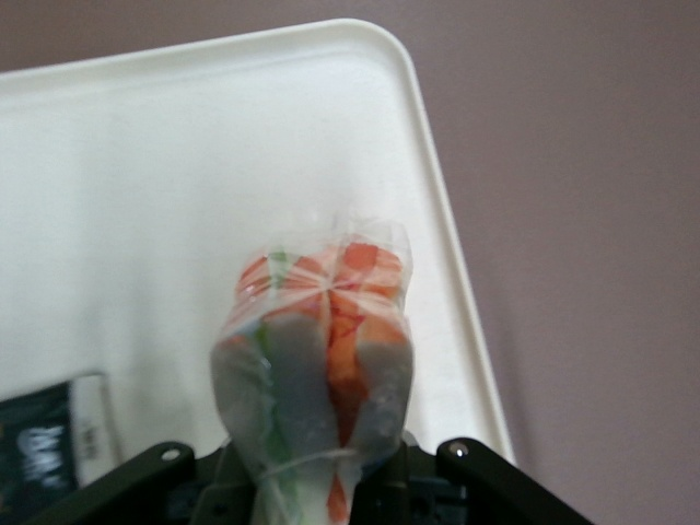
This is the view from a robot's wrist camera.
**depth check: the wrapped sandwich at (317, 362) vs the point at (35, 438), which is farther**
The more distant is the point at (35, 438).

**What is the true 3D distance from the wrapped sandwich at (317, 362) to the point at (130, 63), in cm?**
Roughly 21.3 cm.

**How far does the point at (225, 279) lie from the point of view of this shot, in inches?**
Somewhere near 8.0 in.

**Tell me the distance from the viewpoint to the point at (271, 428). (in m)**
0.090 m or so.

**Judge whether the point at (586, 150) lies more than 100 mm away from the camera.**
Yep

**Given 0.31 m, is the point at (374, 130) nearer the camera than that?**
Yep

